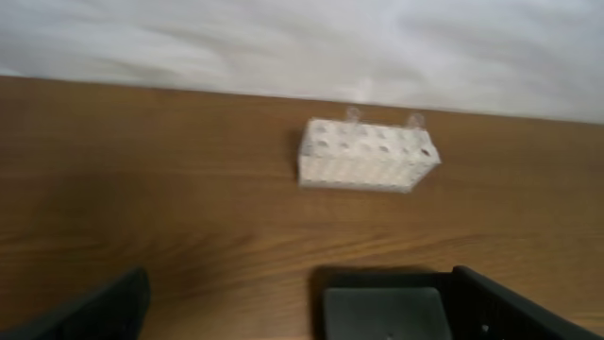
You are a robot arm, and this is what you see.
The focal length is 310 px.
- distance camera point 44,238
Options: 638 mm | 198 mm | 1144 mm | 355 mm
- 355 mm
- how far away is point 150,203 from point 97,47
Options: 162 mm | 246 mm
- 246 mm
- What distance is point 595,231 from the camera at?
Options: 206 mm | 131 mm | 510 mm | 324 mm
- 510 mm
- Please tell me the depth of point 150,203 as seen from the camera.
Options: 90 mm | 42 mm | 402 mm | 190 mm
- 402 mm
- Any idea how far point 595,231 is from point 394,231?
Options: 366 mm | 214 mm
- 366 mm
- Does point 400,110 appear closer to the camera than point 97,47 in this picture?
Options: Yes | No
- No
